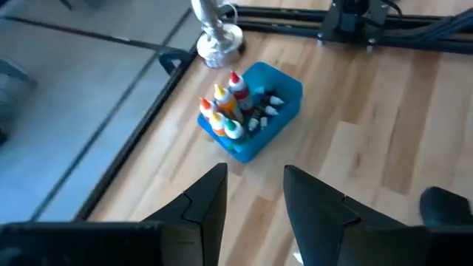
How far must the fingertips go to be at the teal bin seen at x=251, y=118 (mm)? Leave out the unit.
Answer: 400
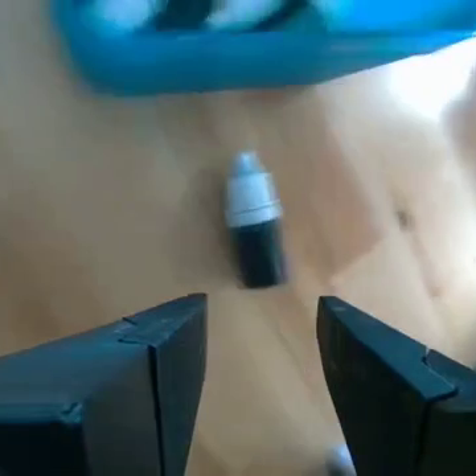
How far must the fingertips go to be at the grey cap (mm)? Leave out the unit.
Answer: 69
